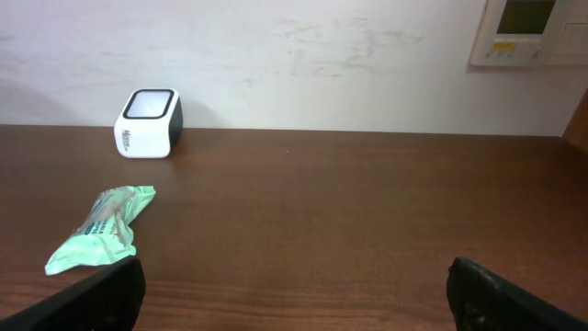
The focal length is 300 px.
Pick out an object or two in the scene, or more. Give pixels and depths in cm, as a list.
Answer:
- green packet [99, 229]: 30.6 cm
- wall panel [531, 29]: 52.0 cm
- white scanner [150, 123]: 49.4 cm

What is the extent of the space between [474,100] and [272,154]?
0.426 meters

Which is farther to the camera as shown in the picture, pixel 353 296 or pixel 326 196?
pixel 326 196

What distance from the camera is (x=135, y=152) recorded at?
50.8cm

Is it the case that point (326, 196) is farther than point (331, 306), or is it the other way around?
point (326, 196)

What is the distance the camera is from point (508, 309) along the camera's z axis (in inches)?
2.68

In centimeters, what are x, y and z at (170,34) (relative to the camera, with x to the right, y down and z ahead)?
(-22.5, -24.2, 55.1)

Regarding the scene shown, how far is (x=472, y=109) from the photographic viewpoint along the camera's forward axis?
2.004 ft

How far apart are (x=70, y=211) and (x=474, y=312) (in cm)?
46.0

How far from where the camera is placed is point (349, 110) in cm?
61.7

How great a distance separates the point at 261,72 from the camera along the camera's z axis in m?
0.583

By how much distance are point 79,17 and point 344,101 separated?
1.701ft

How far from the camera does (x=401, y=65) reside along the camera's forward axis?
1.870 ft

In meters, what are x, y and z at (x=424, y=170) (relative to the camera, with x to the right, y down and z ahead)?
(0.223, 0.010, 0.499)

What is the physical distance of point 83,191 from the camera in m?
0.429

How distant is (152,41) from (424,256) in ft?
1.887

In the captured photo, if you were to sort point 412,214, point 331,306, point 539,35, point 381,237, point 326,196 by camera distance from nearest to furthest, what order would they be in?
point 331,306 < point 381,237 < point 412,214 < point 326,196 < point 539,35

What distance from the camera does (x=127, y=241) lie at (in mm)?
316
